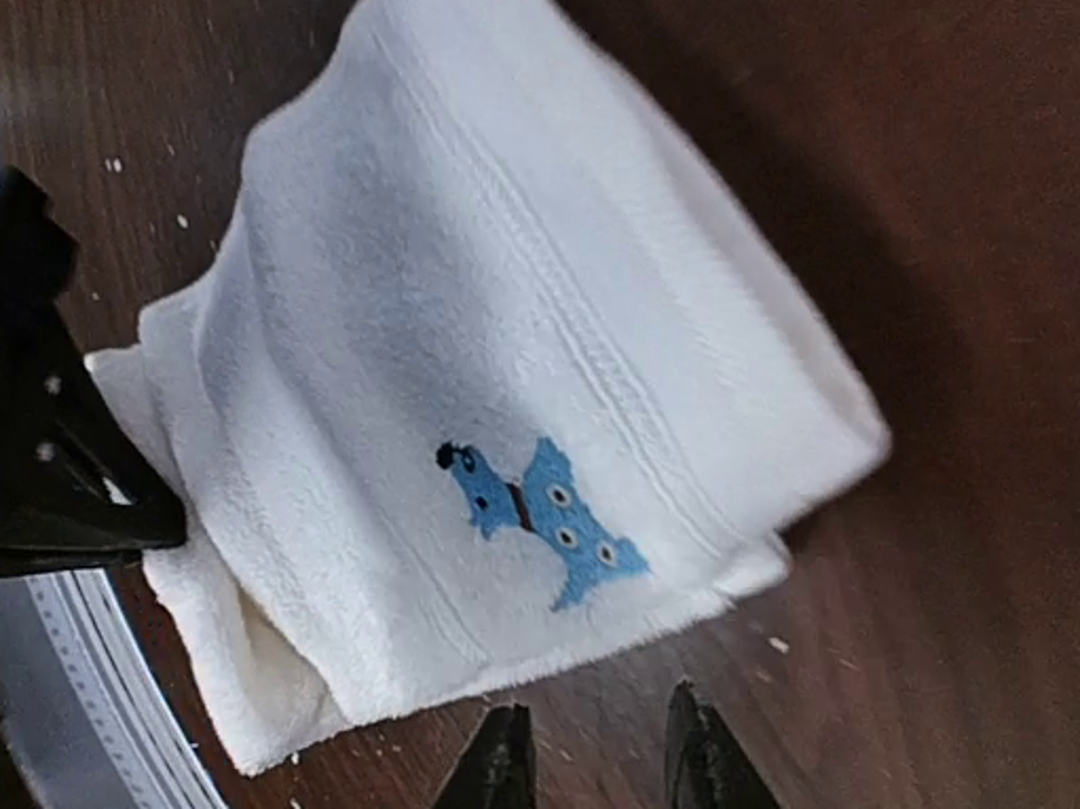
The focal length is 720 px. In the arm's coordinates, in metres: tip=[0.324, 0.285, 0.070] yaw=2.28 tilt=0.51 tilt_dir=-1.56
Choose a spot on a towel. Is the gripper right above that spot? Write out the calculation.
Towel: pixel (491, 402)
Spot straight below the gripper: (693, 609)
Gap right in the picture: about -0.038 m
Gap up in the picture: about 0.042 m
Picture right, in the arm's axes = (cos(yaw), sin(yaw)) = (cos(2.28), sin(2.28)) = (-0.651, 0.759)
Picture up, in the arm's axes = (-sin(yaw), cos(yaw)) = (-0.759, -0.651)
Move = gap right * picture right + gap up * picture up = -0.038 * (-0.651, 0.759) + 0.042 * (-0.759, -0.651) = (-0.007, -0.056) m
New position = tip + move = (0.324, 0.285) + (-0.007, -0.056) = (0.317, 0.229) m
Distance to move = sqrt((-0.007)^2 + (-0.056)^2) = 0.056 m
Lined up (within 0.02 m)? 0.056 >= 0.02, so no
